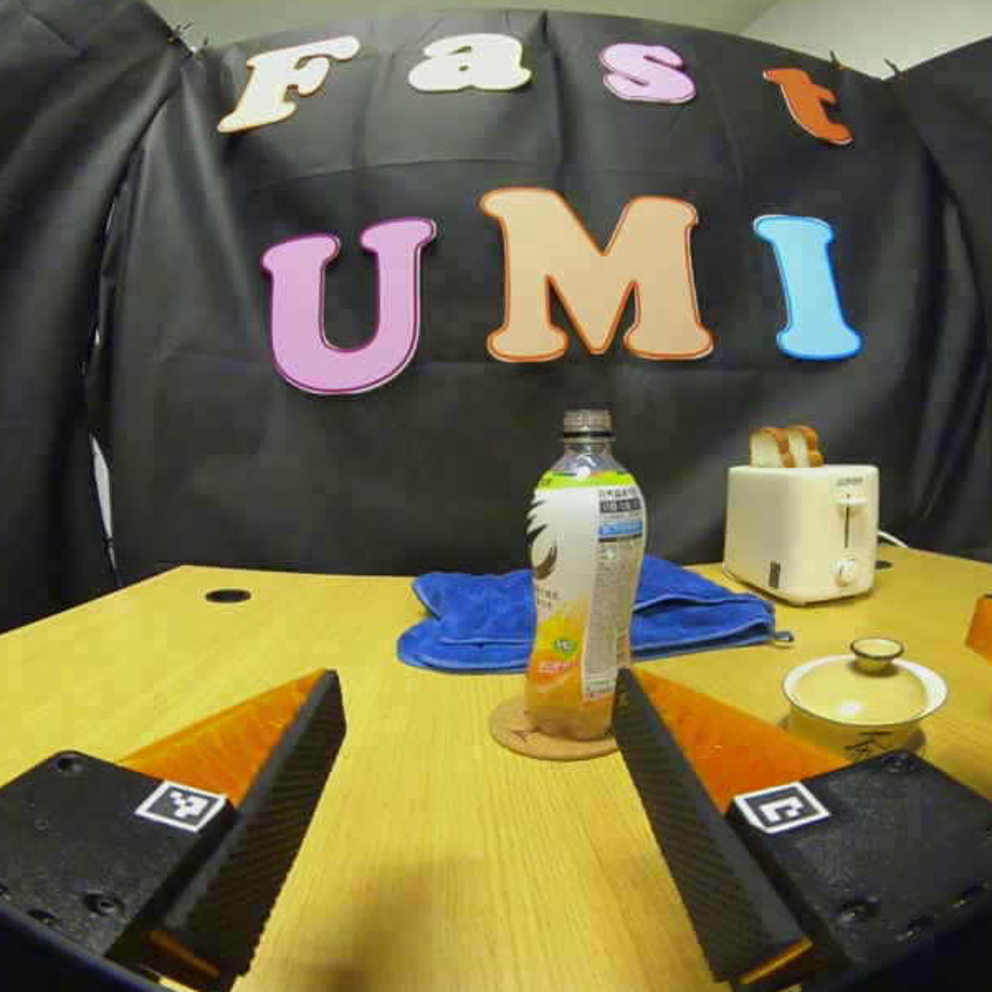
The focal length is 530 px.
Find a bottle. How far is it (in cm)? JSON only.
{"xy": [586, 574], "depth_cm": 24.8}
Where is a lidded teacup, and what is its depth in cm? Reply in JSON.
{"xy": [862, 690], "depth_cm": 19.8}
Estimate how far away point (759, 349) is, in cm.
73.1
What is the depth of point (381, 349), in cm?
73.7
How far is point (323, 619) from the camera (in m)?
0.506
